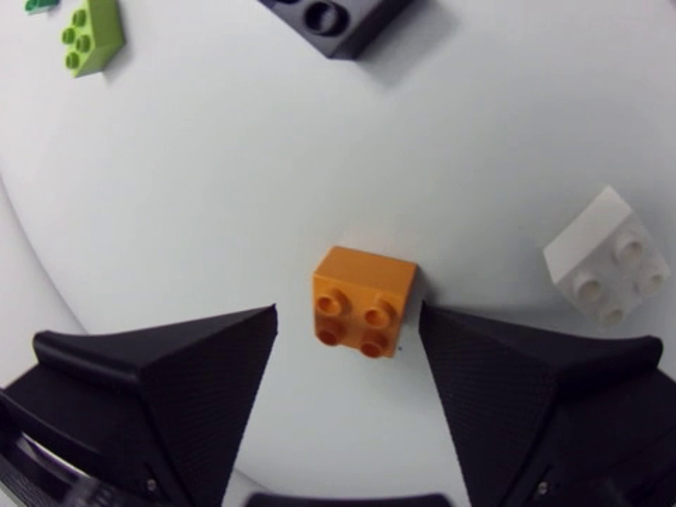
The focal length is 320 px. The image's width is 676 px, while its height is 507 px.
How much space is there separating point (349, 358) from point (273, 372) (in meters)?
0.061

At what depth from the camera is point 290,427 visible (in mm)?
229

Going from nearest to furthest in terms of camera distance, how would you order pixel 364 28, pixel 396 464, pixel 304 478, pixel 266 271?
pixel 364 28 → pixel 266 271 → pixel 396 464 → pixel 304 478

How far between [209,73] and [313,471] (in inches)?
14.03

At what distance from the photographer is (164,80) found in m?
0.106

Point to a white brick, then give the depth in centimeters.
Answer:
(609, 259), 6.3 centimeters

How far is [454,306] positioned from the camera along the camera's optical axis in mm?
113

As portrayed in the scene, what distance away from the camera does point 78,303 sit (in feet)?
1.087

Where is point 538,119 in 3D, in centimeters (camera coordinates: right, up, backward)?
(5.6, 3.6, -7.0)

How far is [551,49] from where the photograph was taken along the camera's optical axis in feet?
0.191

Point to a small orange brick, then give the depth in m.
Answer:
(364, 299), 0.100 m

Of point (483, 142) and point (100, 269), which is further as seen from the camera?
point (100, 269)

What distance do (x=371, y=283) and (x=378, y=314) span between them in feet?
0.034

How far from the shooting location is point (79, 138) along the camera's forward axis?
0.150 meters

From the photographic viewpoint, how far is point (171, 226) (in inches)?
5.88

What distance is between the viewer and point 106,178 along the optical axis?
15.5 centimetres

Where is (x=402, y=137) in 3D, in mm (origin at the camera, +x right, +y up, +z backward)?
(19, 34, -88)

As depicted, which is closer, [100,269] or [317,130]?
[317,130]

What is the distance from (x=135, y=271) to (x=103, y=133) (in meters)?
0.097
